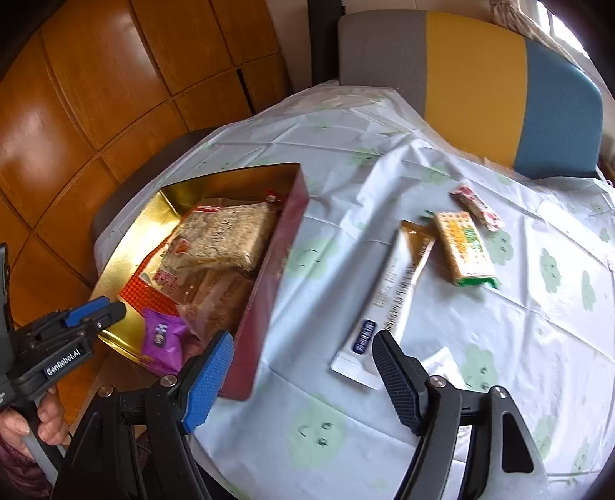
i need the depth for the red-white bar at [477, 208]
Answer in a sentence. Measured from the camera, the red-white bar at [477, 208] is 22.9 centimetres away.
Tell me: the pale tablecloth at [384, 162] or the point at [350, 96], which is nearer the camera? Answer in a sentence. From the camera's viewpoint, the closer of the pale tablecloth at [384, 162] and the point at [350, 96] is the pale tablecloth at [384, 162].
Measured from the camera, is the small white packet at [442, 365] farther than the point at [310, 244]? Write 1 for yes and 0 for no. 0
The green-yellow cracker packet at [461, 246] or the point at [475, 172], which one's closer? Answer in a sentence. From the camera's viewpoint, the closer of the point at [475, 172] and the green-yellow cracker packet at [461, 246] is the green-yellow cracker packet at [461, 246].
